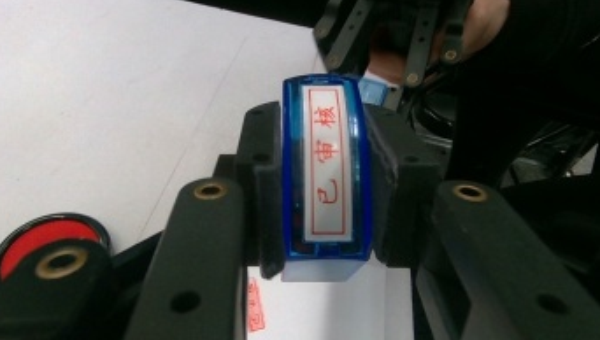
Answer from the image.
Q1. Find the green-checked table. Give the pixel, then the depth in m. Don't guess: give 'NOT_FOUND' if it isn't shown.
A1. NOT_FOUND

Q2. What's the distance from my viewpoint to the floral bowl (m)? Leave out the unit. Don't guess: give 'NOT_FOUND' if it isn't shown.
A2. NOT_FOUND

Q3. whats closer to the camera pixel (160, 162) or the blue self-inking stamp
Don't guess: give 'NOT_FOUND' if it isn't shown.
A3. blue self-inking stamp

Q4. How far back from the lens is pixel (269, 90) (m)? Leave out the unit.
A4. 0.412

